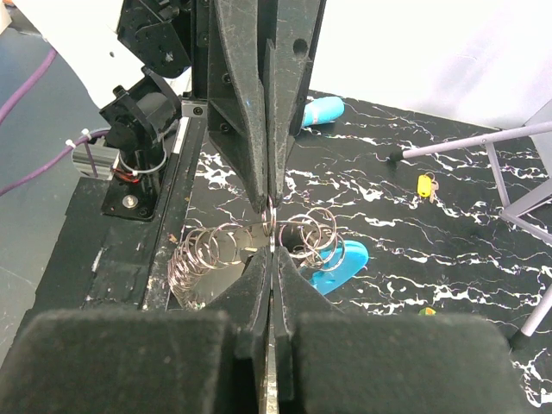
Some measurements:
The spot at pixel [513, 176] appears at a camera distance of 0.68 m.
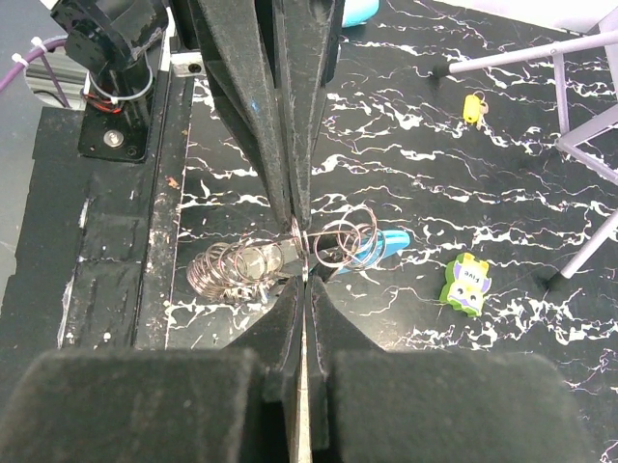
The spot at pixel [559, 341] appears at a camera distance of 0.50 m.
